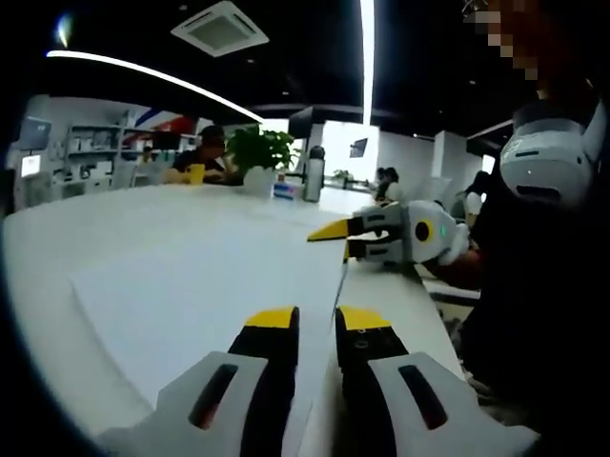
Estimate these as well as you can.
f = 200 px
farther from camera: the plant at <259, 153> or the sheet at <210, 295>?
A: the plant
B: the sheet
A: the plant
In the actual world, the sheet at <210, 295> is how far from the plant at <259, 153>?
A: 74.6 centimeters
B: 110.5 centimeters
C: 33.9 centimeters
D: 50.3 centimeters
A: 74.6 centimeters
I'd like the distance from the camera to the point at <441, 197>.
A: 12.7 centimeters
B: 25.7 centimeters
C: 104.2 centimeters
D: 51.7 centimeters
C: 104.2 centimeters
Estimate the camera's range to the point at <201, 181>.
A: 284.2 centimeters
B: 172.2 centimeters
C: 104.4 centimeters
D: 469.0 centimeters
C: 104.4 centimeters
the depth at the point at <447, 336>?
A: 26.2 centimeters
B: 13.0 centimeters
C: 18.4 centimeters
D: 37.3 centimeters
B: 13.0 centimeters
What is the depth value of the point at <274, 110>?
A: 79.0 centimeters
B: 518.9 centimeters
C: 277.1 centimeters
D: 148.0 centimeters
B: 518.9 centimeters
